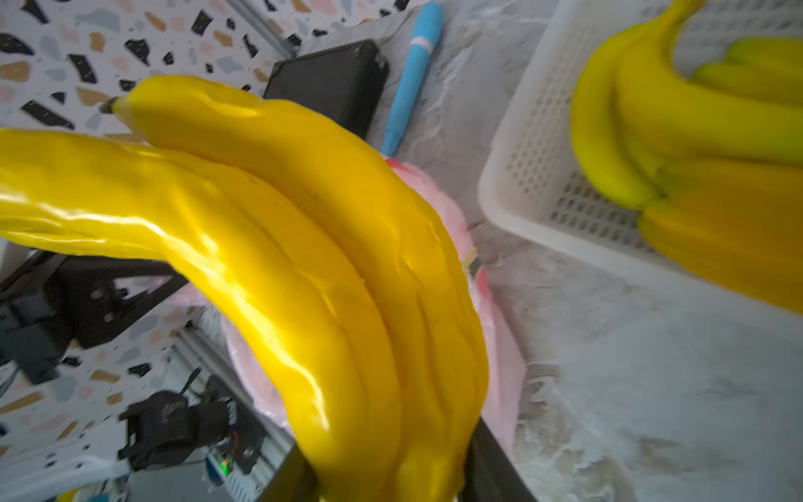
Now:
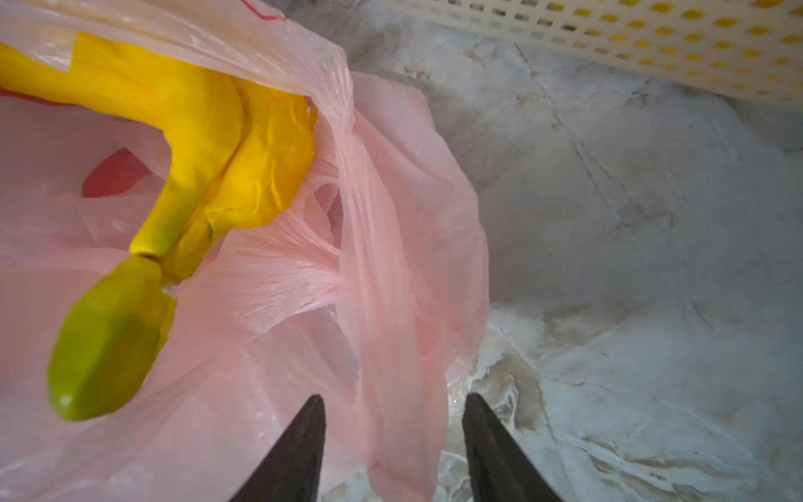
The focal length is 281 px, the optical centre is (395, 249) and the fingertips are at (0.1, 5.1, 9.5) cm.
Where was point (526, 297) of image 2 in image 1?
[624, 419]
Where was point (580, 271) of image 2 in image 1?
[673, 414]
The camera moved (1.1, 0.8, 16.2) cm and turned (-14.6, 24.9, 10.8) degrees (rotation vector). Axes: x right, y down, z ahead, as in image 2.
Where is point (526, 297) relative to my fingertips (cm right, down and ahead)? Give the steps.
Match in image 1: (624, 419)
Lens distortion: small
Without the rotation = (624, 419) rotated by (14.6, -24.9, -10.8) degrees = (470, 287)
Parallax in x = 470 − 526 = -56 px
Pixels from centre = 470 − 395 = 75 px
Depth = (focal length × move right − pixels from centre × move ahead) ÷ parallax = (281 × 1.1 − 75 × 16.2) ÷ (-56) = (309.1 − 1215) ÷ (-56) = -905.9 ÷ (-56) = 16.2 cm
Right of the camera ≈ 7.6 cm
Down from the camera ≈ 2.6 cm
From the fingertips = (right, down, depth) − fingertips = (7.6, 2.6, 16.2) − (0.1, 5.1, 9.5) = (7.5, -2.5, 6.7) cm
Would the fingertips close on that exact spot? no
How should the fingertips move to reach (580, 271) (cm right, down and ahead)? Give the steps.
Match in image 1: (673, 414)
Lens distortion: small
Without the rotation = (673, 414) rotated by (14.6, -24.9, -10.8) degrees = (497, 274)
Parallax in x = 497 − 580 = -83 px
Pixels from centre = 497 − 395 = 102 px
Depth = (focal length × move right − pixels from centre × move ahead) ÷ parallax = (281 × 1.1 − 102 × 16.2) ÷ (-83) = (309.1 − 1652.4) ÷ (-83) = -1343.3 ÷ (-83) = 16.2 cm
Right of the camera = (x − centre x) × depth ÷ focal length = (580 − 395) × 16.2 ÷ 281 = 10.7 cm
Down from the camera = (y − centre y) × depth ÷ focal length = (271 − 249) × 16.2 ÷ 281 = 1.3 cm
From the fingertips = (right, down, depth) − fingertips = (10.7, 1.3, 16.2) − (0.1, 5.1, 9.5) = (10.6, -3.8, 6.7) cm
Would the fingertips close on that exact spot? no
